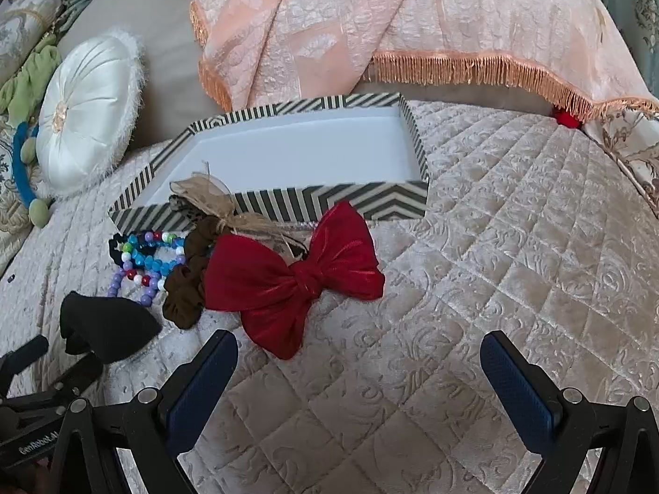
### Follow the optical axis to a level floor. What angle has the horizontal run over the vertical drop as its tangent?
45°

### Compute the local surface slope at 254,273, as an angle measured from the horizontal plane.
43°

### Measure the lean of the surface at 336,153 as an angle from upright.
90°

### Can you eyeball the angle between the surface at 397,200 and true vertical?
4°

